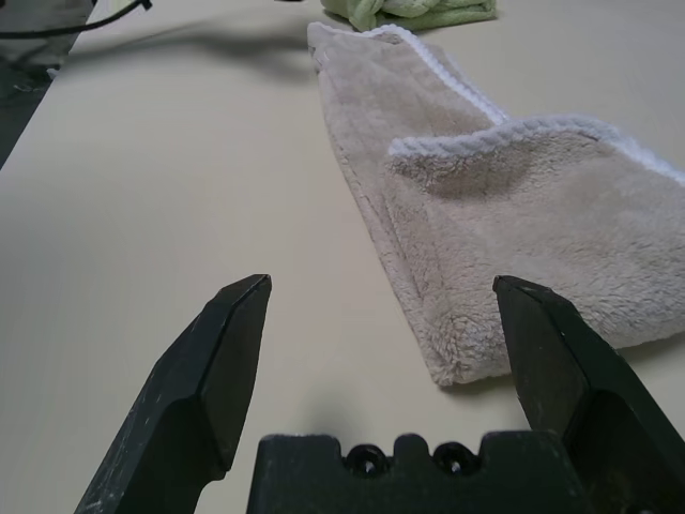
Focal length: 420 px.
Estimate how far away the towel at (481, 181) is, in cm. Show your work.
True span ≈ 13.8 cm
Edge pixels: (361, 209), (640, 146)
Span in pixels = sqrt((640 - 361)^2 + (209 - 146)^2) = 286 px
Distance from the camera = focal length * true span / span in pixels = 420 * 13.8 / 286 = 20.3 cm
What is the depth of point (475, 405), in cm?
15.5
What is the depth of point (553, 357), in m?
0.089
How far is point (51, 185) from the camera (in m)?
0.247
